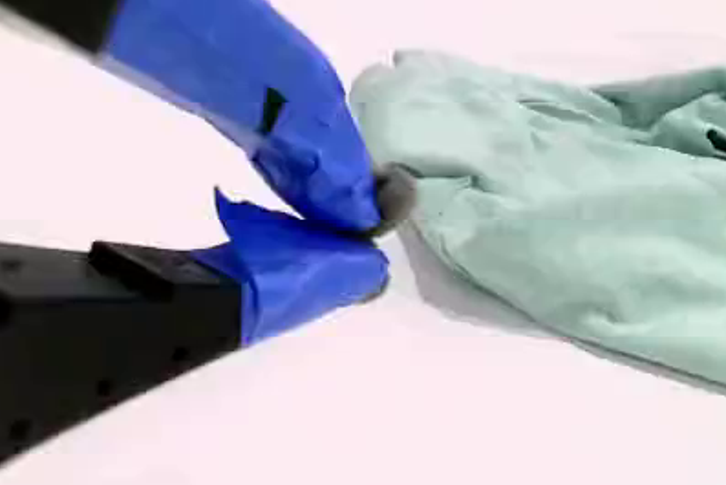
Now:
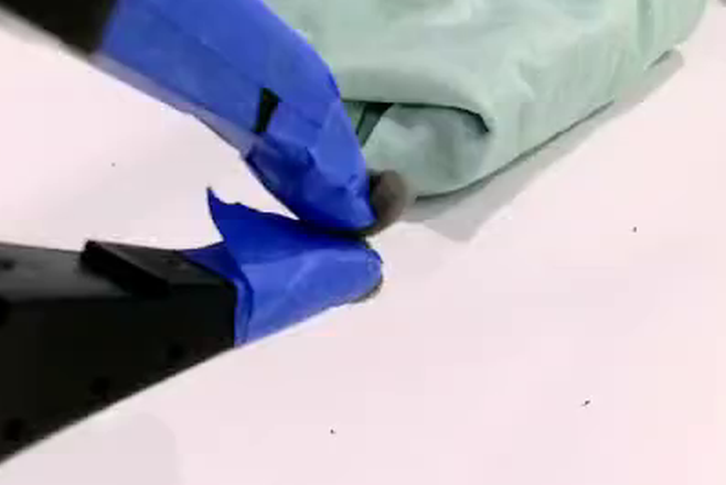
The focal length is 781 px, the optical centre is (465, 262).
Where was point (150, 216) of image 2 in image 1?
[315, 341]
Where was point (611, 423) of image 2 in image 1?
out of view
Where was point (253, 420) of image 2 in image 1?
out of view
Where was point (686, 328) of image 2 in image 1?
out of view
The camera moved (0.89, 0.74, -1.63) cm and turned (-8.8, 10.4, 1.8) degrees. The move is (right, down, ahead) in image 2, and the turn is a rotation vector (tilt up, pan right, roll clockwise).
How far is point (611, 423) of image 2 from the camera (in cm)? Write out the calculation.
Same point in image 1: out of view, so can't triangulate
Depth ≈ 16.9 cm
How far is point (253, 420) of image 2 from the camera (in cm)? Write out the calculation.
Same point in image 1: out of view, so can't triangulate
Depth ≈ 16.5 cm
